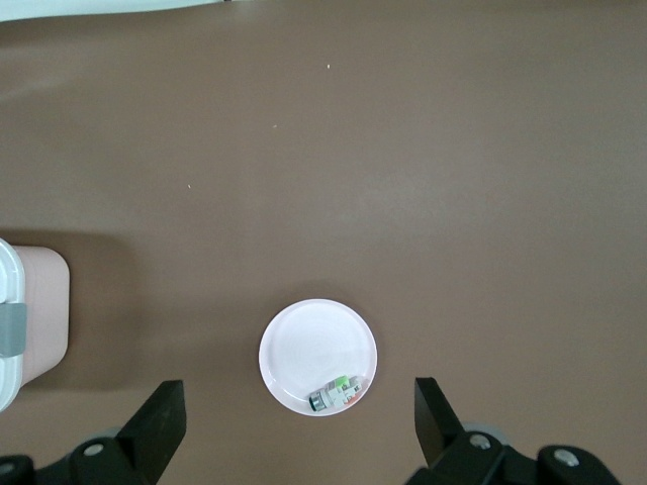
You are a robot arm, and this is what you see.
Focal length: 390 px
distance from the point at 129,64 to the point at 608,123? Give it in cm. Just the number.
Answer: 77.3
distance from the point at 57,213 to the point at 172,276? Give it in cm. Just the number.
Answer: 21.4
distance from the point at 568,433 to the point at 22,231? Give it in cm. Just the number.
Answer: 94.1
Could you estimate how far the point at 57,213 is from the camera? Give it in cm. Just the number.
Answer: 62.9
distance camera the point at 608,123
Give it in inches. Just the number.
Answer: 24.3
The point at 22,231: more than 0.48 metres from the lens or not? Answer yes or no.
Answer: Yes.
